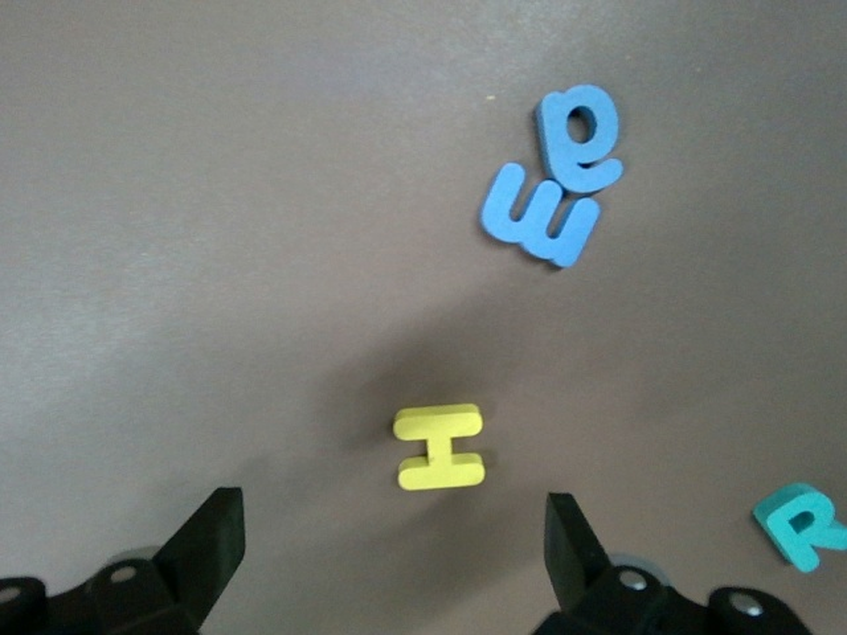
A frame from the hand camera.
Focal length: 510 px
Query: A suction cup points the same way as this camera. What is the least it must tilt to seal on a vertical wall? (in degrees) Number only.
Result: 77
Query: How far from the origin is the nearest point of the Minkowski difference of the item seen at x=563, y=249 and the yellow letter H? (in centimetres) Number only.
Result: 5.7
